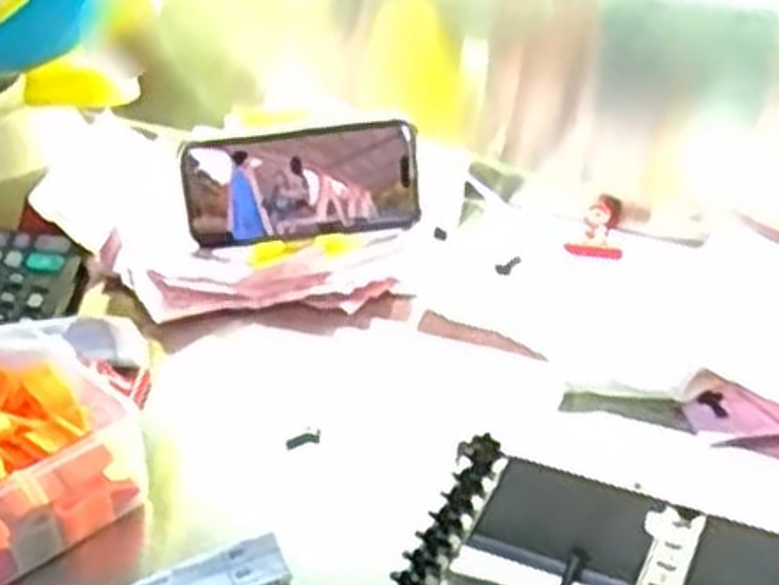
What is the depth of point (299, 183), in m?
0.817
